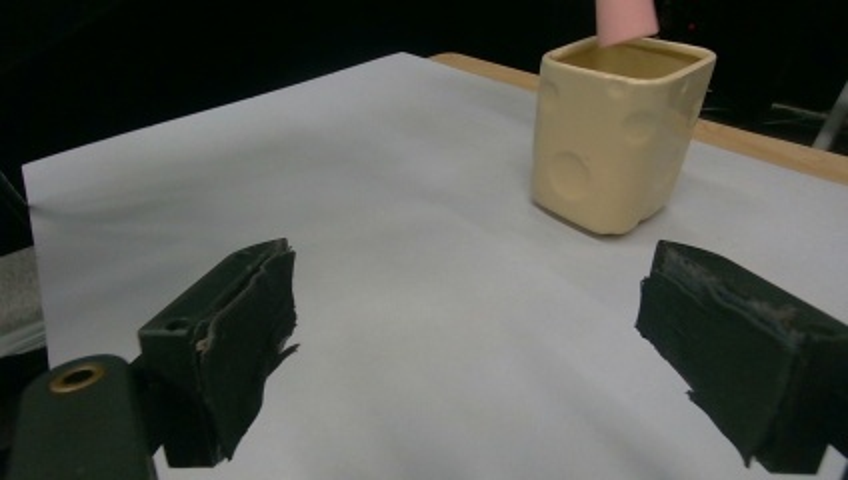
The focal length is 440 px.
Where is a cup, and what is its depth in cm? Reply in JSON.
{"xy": [623, 93], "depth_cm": 23.3}
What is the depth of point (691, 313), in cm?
7.9
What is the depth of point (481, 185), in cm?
36.1
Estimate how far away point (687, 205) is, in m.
0.320
